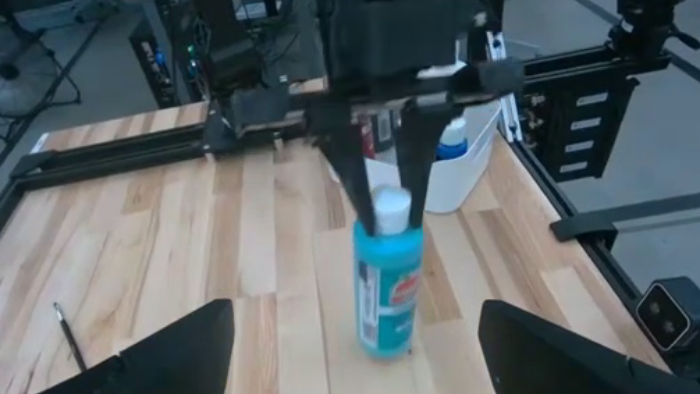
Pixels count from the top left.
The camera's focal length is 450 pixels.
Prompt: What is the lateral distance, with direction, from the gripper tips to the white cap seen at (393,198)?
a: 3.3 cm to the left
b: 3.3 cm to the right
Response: b

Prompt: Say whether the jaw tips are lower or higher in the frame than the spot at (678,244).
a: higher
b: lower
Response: b

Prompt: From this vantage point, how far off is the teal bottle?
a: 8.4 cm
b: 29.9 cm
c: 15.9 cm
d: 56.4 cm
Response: b

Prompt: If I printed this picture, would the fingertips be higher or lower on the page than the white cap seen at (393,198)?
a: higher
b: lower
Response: b

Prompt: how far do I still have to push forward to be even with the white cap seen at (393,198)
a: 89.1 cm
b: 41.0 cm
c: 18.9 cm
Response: c

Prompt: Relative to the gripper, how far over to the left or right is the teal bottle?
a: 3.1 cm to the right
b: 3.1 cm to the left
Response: a

